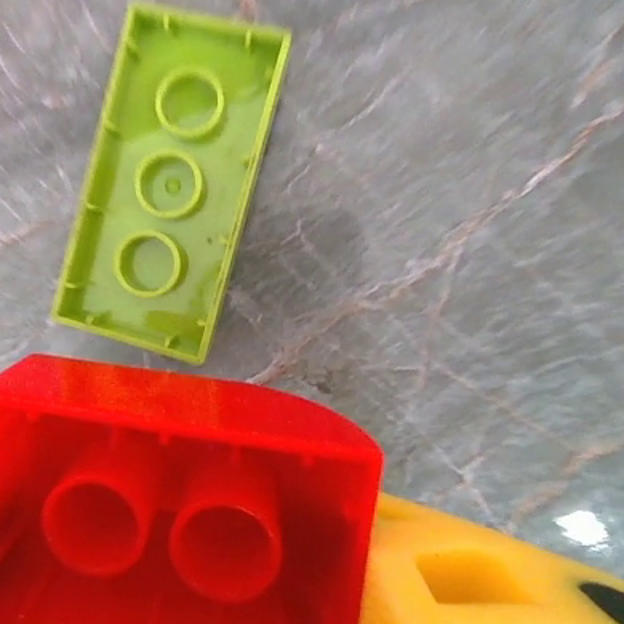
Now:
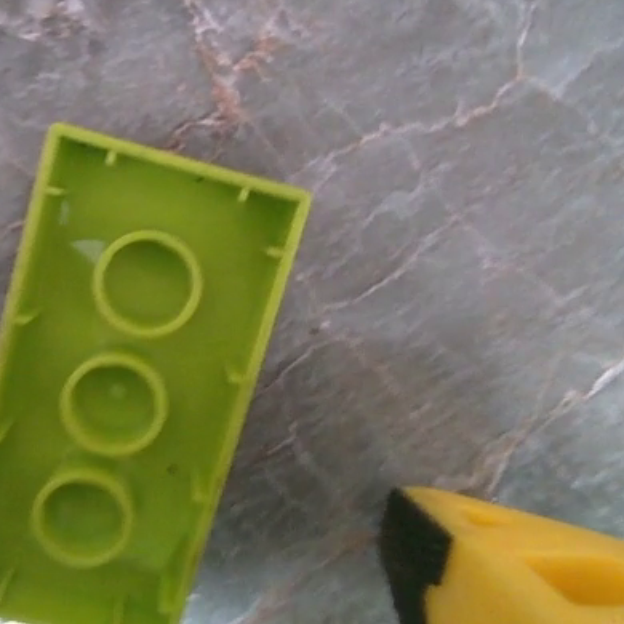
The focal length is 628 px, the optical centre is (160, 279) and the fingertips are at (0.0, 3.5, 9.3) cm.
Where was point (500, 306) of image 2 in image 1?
[448, 129]
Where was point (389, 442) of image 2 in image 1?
[371, 233]
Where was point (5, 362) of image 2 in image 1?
[100, 152]
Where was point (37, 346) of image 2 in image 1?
[120, 148]
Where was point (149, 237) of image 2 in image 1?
[190, 71]
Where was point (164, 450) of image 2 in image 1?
[203, 222]
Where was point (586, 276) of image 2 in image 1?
[512, 103]
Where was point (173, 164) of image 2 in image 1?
[205, 21]
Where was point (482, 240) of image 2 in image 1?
[431, 83]
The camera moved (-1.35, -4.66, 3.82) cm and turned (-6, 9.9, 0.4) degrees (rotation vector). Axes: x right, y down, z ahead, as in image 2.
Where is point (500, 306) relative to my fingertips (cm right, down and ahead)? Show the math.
Same point in image 1: (448, 129)
Lens distortion: small
Without the rotation = (448, 129) rotated by (6, -9.9, -0.4) degrees = (330, 67)
Parallax in y = 67 − 306 = -239 px
Pixels from centre = 67 − 279 = -212 px
Depth = (focal length × move down − pixels from centre × move ahead) / parallax = (628 × (-4.66) − (-212) × 3.82) / (-239) = (-2926.48 − (-809.84)) / (-239) = -2116.64 / (-239) = 8.9 cm
Right of the camera = (x − centre x) × depth / focal length = (500 − 160) × 8.9 / 628 = 4.8 cm
Down from the camera = (y − centre y) × depth / focal length = (306 − 279) × 8.9 / 628 = 0.4 cm
Offset = (right, down, depth) − fingertips = (4.8, 0.4, 8.9) − (0.0, 3.5, 9.3) = (4.8, -3.1, -0.4) cm
Would the fingertips close on that exact spot? no
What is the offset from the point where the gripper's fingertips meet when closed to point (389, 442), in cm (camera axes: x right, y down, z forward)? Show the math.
Same point in image 1: (371, 233)
Lens distortion: small
Without the rotation = (371, 233) rotated by (6, -9.9, -0.4) degrees = (257, 168)
Parallax in y = 168 − 442 = -274 px
Pixels from centre = 168 − 279 = -111 px
Depth = (focal length × move down − pixels from centre × move ahead) / parallax = (628 × (-4.66) − (-111) × 3.82) / (-274) = (-2926.48 − (-424.02)) / (-274) = -2502.46 / (-274) = 9.1 cm
Right of the camera = (x − centre x) × depth / focal length = (389 − 160) × 9.1 / 628 = 3.3 cm
Down from the camera = (y − centre y) × depth / focal length = (442 − 279) × 9.1 / 628 = 2.4 cm
Offset = (right, down, depth) − fingertips = (3.3, 2.4, 9.1) − (0.0, 3.5, 9.3) = (3.3, -1.1, -0.2) cm
Would the fingertips close on that exact spot? maybe
